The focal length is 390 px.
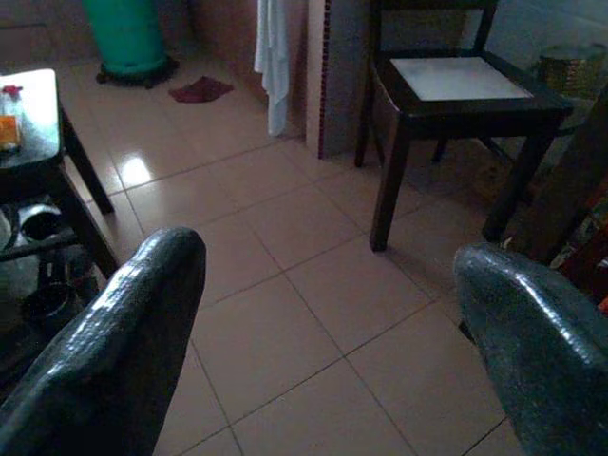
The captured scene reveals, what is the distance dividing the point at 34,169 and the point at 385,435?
2.599ft

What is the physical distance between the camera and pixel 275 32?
118.8cm

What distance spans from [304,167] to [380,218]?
431 millimetres

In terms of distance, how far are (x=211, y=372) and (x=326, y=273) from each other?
1.210 feet

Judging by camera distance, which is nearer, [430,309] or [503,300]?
[503,300]

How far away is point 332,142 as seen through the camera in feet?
4.422

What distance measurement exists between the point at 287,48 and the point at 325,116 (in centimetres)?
23.9

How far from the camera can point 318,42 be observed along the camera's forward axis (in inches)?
43.89

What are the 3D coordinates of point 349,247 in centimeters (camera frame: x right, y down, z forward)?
(11.6, 5.9, 107.8)

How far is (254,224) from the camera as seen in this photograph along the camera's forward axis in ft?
3.721

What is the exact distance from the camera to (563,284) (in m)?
0.075

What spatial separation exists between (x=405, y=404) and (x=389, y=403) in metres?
0.031

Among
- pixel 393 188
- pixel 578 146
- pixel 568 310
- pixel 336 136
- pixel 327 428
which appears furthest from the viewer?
pixel 336 136

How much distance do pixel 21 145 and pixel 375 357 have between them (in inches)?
31.42

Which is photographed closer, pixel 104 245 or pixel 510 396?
pixel 510 396

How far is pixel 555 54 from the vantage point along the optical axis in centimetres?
108.5

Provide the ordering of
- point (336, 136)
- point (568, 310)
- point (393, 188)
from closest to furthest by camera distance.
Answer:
point (568, 310) → point (393, 188) → point (336, 136)

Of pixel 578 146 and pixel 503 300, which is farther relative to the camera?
pixel 578 146

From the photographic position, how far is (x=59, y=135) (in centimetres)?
70.1

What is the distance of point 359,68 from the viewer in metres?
1.202

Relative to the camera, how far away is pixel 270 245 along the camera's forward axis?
107.8 cm

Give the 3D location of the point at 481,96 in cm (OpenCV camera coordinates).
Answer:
(38.4, -28.6, 85.6)

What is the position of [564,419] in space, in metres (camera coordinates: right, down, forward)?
(0.042, 0.032, 0.063)
